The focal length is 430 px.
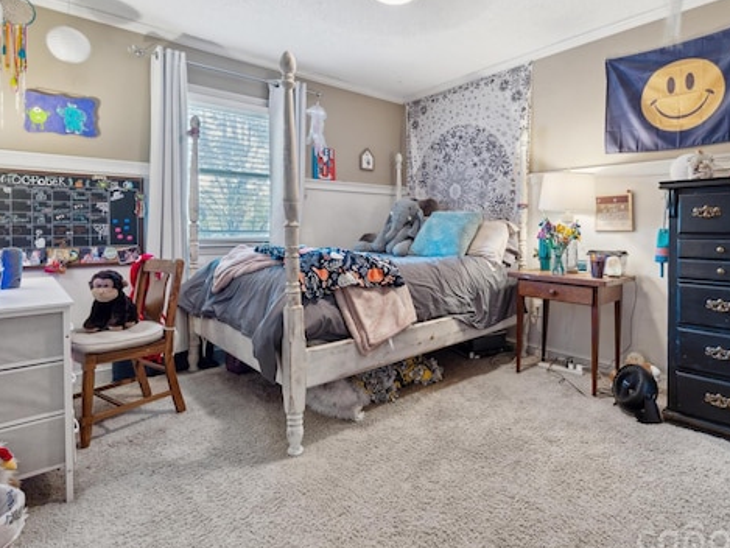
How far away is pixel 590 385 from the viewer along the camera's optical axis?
2.68 meters

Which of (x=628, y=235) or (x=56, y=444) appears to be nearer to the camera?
(x=56, y=444)

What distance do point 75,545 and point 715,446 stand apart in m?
2.55

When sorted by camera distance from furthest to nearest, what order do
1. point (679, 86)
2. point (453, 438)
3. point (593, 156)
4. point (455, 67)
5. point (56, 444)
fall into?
point (455, 67) > point (593, 156) > point (679, 86) > point (453, 438) > point (56, 444)

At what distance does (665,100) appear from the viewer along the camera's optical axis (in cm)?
255

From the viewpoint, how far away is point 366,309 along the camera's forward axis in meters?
2.26

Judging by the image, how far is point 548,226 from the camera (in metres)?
3.01

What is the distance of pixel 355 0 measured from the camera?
8.65ft

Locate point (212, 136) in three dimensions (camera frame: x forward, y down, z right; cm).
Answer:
(362, -113, -121)

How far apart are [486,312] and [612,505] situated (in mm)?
1554

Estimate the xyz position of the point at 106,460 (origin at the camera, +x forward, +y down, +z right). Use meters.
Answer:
(2.06, 0.80, -1.10)

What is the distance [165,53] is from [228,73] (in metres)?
0.51

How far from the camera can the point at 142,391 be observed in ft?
8.85

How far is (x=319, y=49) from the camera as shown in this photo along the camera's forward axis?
3.42 meters

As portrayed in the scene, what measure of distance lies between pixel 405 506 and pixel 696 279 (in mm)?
1759

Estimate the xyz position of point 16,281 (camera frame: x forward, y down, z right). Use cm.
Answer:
(204, 2, -147)

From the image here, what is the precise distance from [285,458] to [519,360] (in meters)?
1.75

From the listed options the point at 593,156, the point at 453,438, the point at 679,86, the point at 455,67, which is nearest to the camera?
the point at 453,438

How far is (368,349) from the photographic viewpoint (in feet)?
7.28

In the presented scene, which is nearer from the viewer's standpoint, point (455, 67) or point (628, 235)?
point (628, 235)

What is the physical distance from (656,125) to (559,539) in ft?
8.42

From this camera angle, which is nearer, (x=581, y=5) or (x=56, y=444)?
(x=56, y=444)

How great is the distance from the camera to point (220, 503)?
1.71 meters
